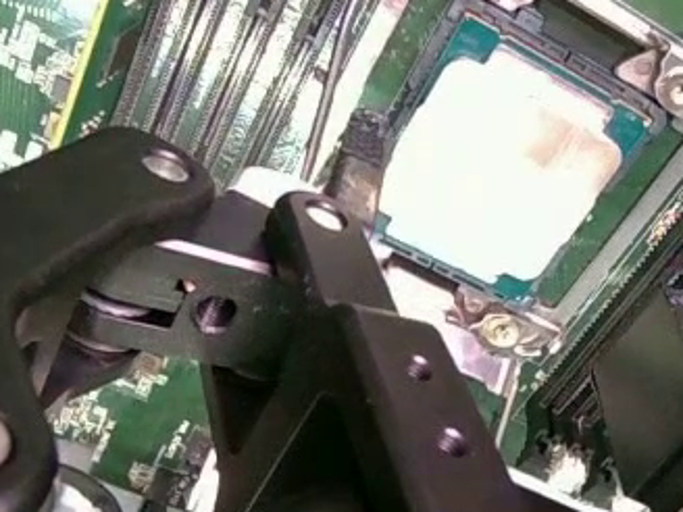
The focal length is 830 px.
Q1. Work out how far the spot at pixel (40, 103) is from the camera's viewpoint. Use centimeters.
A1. Looks like 18.8 cm.

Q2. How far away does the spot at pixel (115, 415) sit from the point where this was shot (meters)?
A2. It's 0.234 m away.

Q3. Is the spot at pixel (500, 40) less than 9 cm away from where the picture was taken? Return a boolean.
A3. false

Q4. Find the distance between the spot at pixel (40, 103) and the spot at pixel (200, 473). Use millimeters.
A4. That's roughly 113 mm.

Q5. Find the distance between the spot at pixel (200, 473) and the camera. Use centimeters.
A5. I'd estimate 24.3 cm.

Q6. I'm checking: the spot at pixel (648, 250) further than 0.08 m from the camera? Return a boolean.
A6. true

